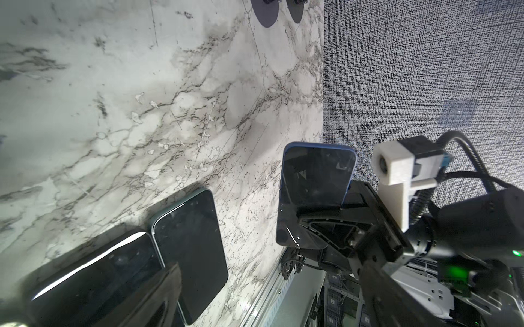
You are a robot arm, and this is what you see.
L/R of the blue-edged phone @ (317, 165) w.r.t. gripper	right
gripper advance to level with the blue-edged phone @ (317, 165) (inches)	3.9
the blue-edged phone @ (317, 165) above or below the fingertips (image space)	above
